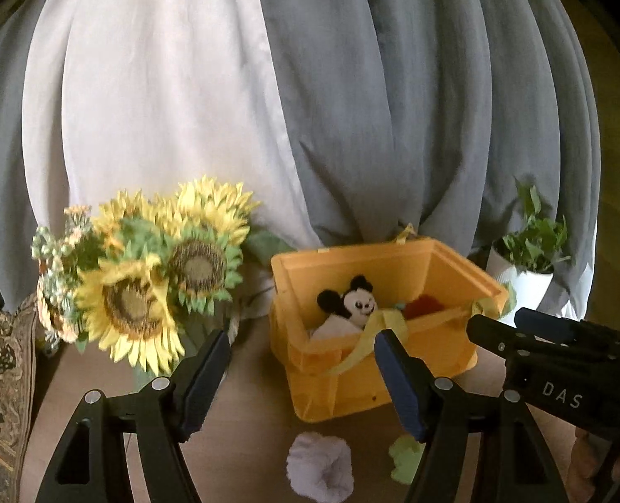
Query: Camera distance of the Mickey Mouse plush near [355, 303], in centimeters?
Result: Around 35.0 cm.
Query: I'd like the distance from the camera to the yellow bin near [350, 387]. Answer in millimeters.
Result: Around 259 mm.
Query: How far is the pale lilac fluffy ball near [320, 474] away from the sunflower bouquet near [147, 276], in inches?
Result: roughly 8.7 in
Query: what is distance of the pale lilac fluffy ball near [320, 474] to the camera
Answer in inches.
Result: 6.5 in from the camera.
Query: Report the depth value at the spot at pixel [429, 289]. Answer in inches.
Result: It's roughly 16.5 in from the lens.
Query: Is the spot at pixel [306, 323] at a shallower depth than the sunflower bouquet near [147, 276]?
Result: No.
